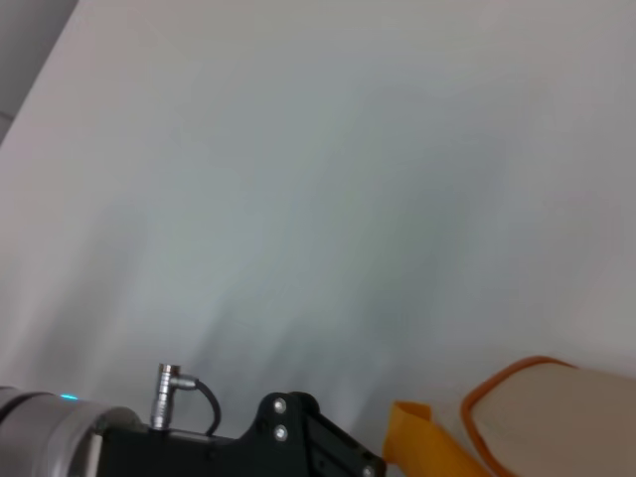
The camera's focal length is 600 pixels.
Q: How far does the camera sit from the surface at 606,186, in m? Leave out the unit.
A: 0.297
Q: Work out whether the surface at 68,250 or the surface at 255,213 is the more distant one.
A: surface at 68,250
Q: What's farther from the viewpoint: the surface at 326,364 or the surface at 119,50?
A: surface at 119,50
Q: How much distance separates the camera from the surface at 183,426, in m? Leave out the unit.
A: 0.385
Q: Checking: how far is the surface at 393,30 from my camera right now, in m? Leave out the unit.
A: 0.381
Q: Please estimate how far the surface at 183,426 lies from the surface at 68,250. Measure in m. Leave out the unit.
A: 0.189
